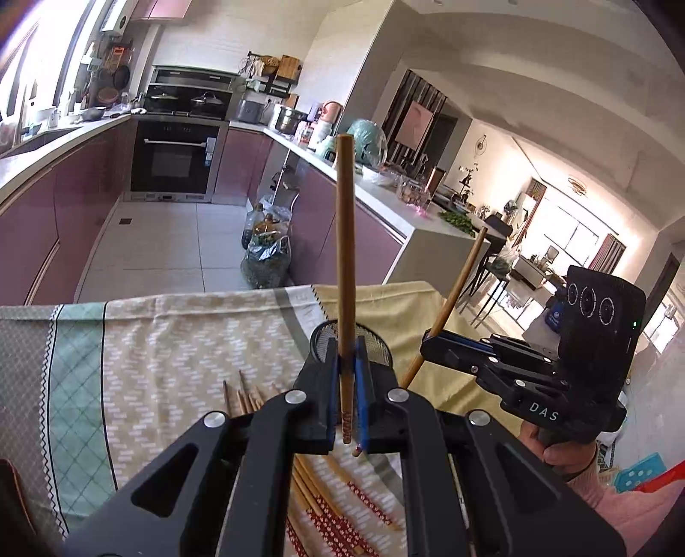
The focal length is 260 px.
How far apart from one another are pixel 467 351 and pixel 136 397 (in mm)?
316

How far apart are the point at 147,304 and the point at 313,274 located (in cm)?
104.8

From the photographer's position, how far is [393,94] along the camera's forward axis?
2866 millimetres

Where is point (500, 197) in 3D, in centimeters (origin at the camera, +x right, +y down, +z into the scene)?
(376.4, -194.6, 536.0)

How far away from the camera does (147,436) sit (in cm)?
16.9

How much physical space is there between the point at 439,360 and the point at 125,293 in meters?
1.53

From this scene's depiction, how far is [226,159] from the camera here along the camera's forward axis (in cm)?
200.3

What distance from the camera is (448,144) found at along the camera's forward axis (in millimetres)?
3976

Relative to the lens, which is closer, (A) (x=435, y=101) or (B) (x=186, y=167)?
(B) (x=186, y=167)

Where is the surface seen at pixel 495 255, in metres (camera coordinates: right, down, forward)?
(1.583, -0.235, 2.446)

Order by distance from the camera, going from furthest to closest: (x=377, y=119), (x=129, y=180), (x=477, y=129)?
(x=477, y=129), (x=377, y=119), (x=129, y=180)

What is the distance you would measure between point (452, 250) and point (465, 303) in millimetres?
2185

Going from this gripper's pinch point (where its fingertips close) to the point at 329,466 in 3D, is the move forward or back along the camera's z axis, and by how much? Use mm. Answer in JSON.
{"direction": "forward", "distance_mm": 98}

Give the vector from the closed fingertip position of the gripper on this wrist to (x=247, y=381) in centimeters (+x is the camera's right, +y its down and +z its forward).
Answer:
(-11.4, 8.8, 15.0)

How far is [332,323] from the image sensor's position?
0.919 feet

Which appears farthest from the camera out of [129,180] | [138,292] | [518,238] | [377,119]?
[518,238]

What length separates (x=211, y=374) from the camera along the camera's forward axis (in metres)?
0.27

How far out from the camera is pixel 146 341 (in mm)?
253

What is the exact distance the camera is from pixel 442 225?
38.34 inches

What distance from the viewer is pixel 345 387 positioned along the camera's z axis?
0.11m

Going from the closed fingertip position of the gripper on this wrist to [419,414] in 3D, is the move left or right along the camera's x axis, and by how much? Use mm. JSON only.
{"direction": "right", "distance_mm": 23}

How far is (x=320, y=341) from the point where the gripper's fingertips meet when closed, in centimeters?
13.9

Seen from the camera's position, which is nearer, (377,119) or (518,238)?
(377,119)

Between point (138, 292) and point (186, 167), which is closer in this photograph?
point (138, 292)

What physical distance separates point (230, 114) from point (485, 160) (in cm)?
476.1

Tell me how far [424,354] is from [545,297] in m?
5.15

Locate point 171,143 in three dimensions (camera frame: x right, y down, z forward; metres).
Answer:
(-1.436, -1.113, 1.629)
